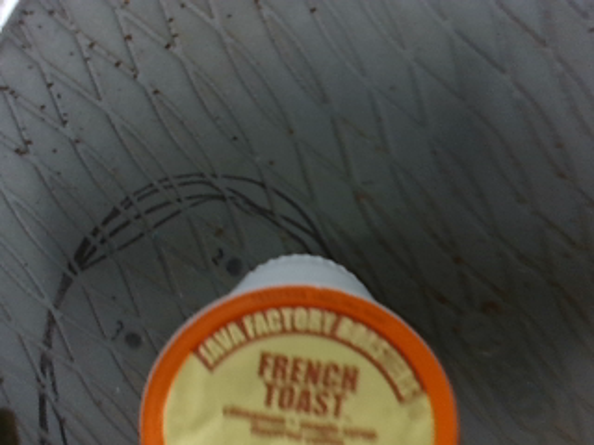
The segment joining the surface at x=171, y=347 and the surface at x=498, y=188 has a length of 7.8 centimeters.
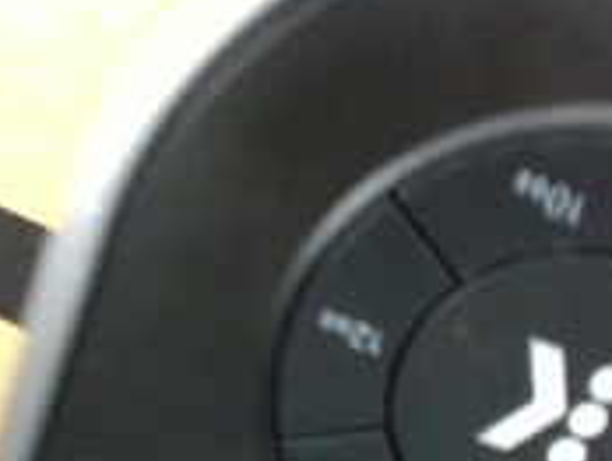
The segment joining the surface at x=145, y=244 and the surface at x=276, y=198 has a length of 1.5 centimeters.
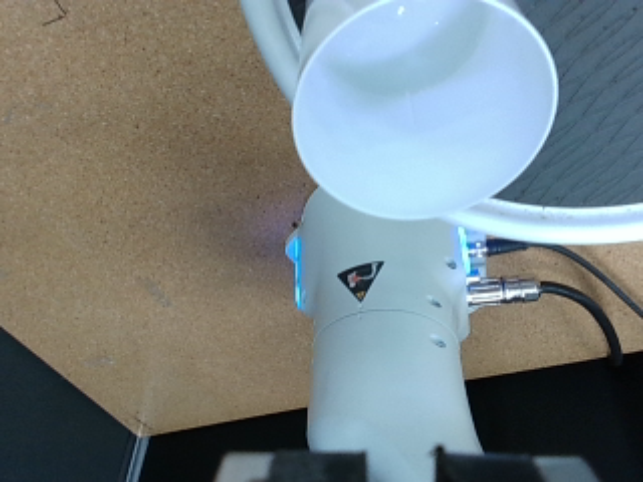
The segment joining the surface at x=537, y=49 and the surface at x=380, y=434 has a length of 26.5 centimeters.
